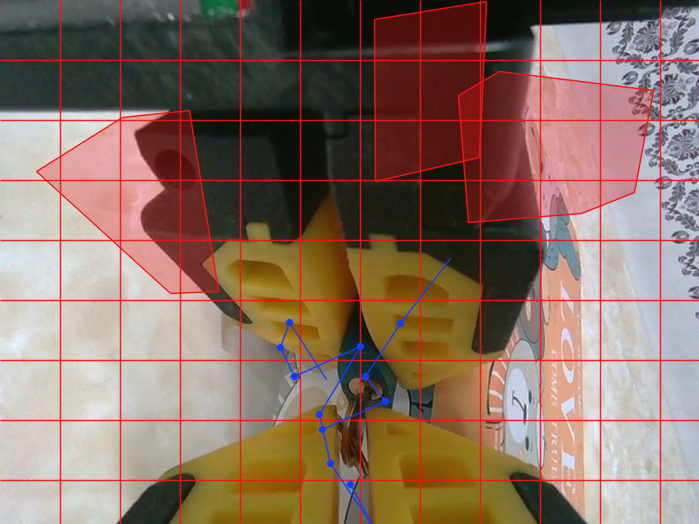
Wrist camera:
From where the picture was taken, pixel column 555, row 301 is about 17.8 cm away.
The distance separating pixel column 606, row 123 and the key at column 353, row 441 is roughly 52.5 cm.
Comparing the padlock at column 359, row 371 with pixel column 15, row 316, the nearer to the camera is the padlock at column 359, row 371.
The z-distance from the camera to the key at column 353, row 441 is 9.4 cm.
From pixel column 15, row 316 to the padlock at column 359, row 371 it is 11.8 cm.
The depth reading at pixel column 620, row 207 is 48.1 cm.
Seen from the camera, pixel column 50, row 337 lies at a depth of 14.0 cm.
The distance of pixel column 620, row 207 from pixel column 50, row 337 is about 53.6 cm.
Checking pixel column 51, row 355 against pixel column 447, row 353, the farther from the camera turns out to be pixel column 51, row 355.
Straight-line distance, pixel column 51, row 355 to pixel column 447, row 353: 13.0 cm.
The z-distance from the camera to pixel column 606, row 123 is 48.2 cm.
